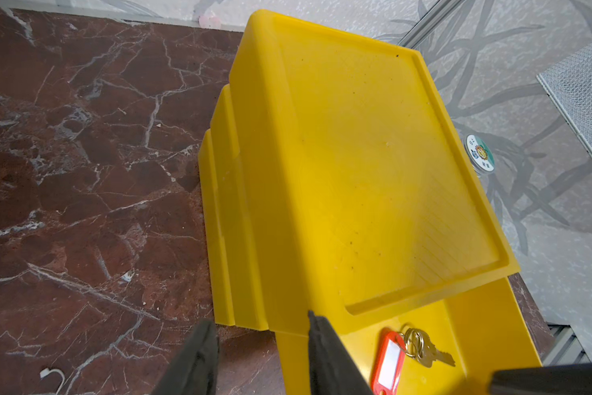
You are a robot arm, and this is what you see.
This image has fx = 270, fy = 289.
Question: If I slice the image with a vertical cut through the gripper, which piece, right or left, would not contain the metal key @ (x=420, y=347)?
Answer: left

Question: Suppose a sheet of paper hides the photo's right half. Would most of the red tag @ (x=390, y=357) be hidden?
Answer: yes

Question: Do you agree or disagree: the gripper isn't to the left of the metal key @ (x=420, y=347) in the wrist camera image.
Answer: disagree

